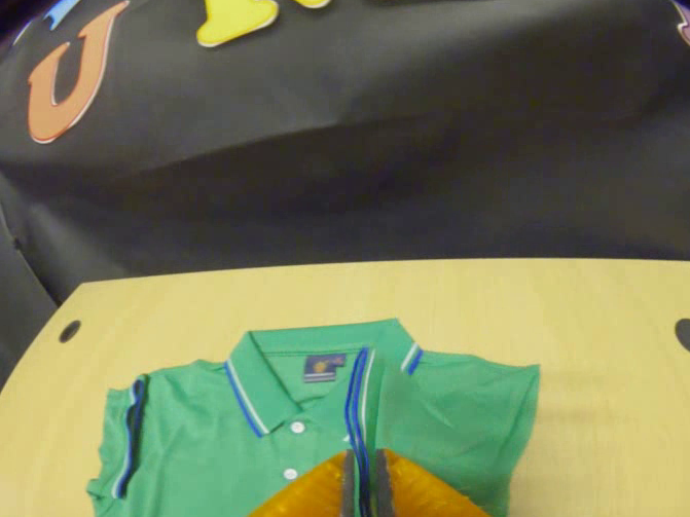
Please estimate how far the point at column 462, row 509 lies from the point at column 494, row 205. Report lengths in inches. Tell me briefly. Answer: Roughly 13.5 inches in a straight line.
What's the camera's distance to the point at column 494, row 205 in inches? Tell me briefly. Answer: Depth: 13.6 inches.
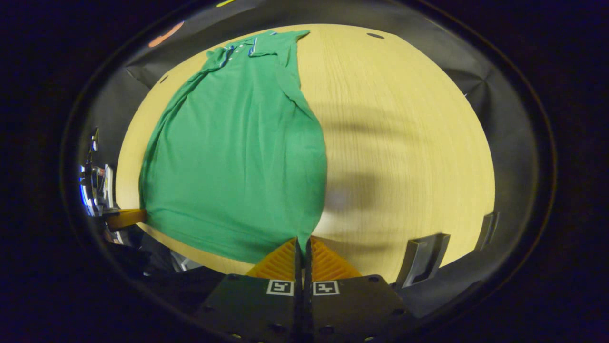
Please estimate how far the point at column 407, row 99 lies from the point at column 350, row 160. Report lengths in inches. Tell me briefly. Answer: Roughly 5.5 inches in a straight line.
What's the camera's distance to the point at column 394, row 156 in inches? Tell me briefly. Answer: Depth: 5.4 inches.
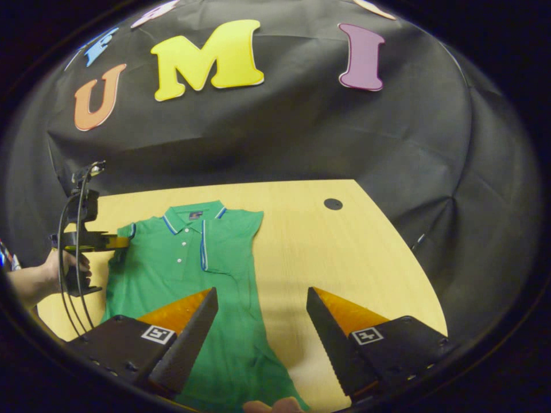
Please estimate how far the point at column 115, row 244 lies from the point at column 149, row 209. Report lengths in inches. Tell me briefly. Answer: Roughly 8.9 inches in a straight line.
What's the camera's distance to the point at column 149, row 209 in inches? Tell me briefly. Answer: Depth: 18.1 inches.
